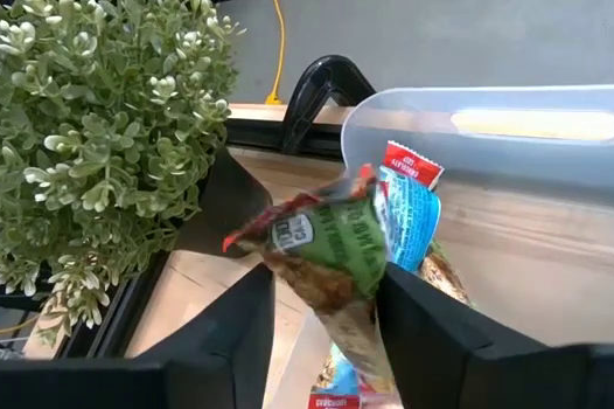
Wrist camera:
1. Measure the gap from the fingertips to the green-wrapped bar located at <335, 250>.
0.9 inches
